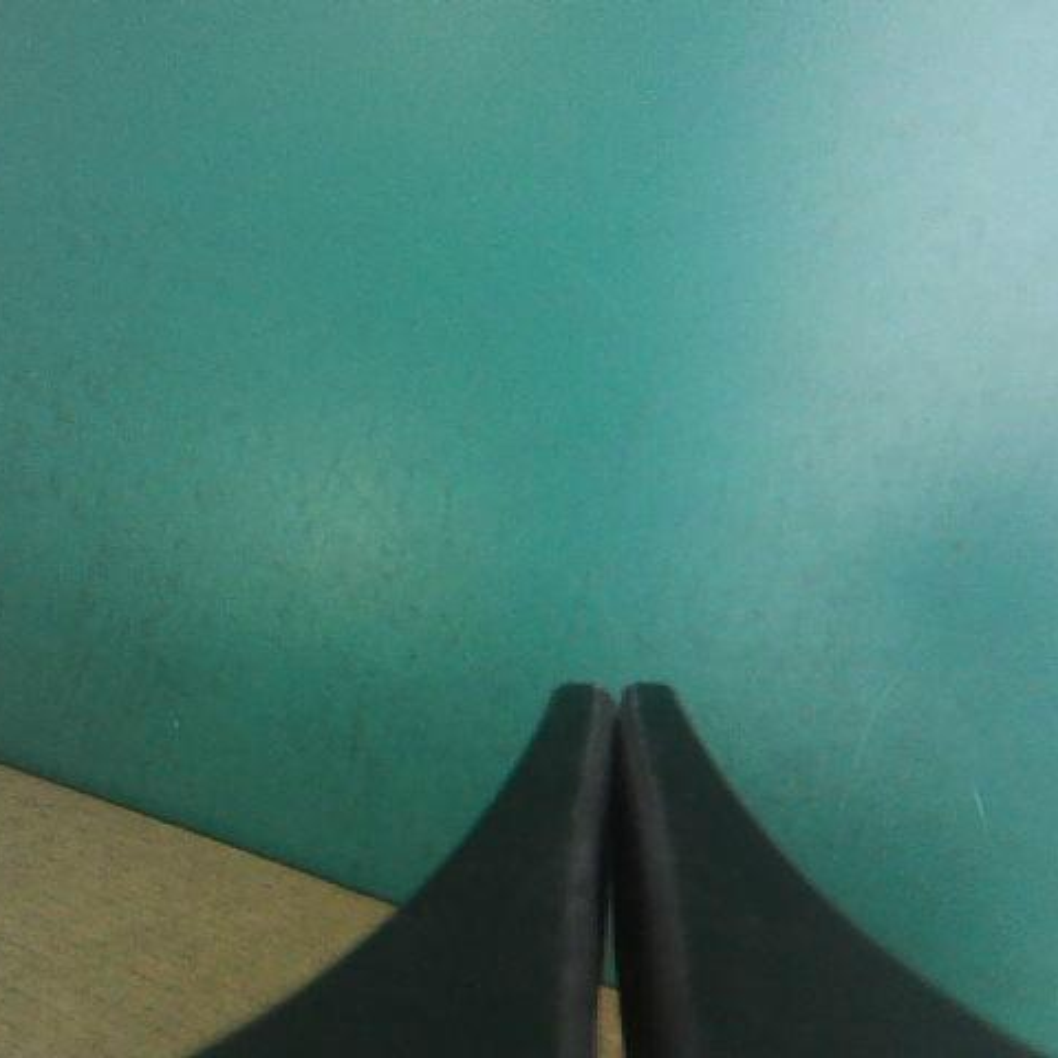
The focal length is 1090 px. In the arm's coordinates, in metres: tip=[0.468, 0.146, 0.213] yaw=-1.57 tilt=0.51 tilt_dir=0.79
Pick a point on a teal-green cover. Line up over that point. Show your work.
Teal-green cover: at (391, 369)
Going straight down, the gripper lands at: (824, 618)
Error right in the image: about -0.115 m
Error up in the image: about 0.058 m
Image right, in the arm's axes = (cos(yaw), sin(yaw)) = (cos(-1.57), sin(-1.57)) = (0.001, -1.000)
Image up, in the arm's axes = (-sin(yaw), cos(yaw)) = (1.000, 0.001)
Move = error right * image right + error up * image up = -0.115 * (0.001, -1.000) + 0.058 * (1.000, 0.001) = (0.058, 0.115) m
New position = tip + move = (0.468, 0.146) + (0.058, 0.115) = (0.526, 0.261) m
Length of the move = sqrt(0.058^2 + 0.115^2) = 0.129 m
Lined up already (within 0.02 m)? 0.129 >= 0.02, so no
